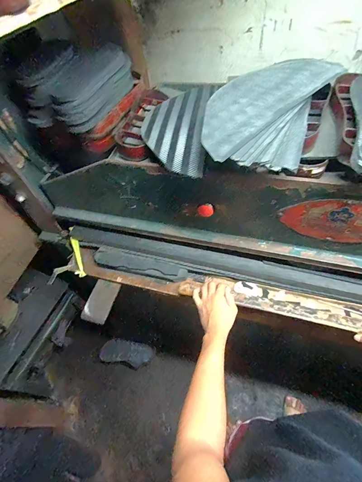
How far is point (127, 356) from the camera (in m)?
1.446
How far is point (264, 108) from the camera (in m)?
0.481
